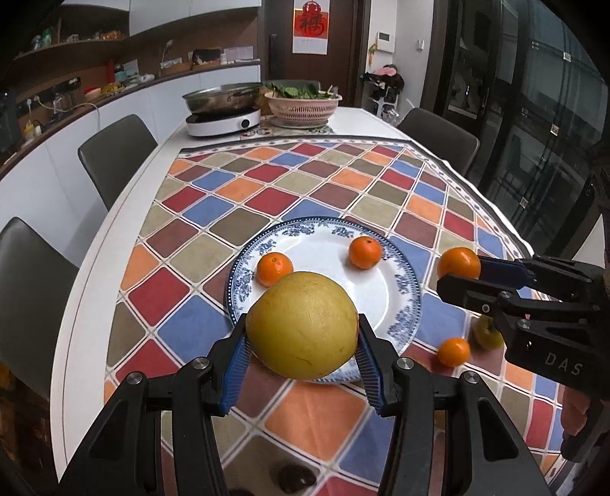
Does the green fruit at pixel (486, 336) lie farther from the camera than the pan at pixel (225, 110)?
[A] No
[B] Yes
[A]
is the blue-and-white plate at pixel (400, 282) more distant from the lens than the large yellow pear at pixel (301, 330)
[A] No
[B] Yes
[B]
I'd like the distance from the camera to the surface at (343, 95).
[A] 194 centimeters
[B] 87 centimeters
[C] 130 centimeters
[A]
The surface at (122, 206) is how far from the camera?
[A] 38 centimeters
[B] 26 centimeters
[A]
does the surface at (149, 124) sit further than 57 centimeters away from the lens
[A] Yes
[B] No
[A]
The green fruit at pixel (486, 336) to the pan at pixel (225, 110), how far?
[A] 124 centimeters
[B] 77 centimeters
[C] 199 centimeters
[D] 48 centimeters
[B]
